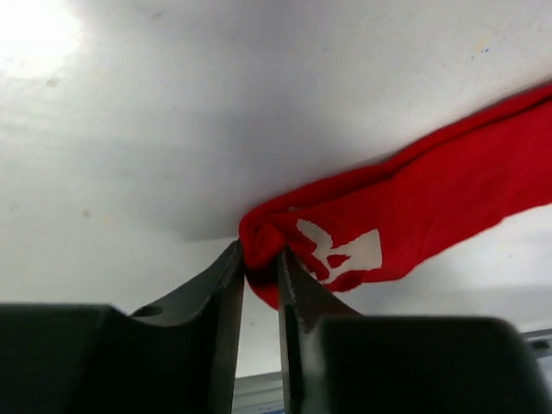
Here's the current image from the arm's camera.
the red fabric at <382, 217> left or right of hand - right
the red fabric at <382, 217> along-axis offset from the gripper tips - 19 mm
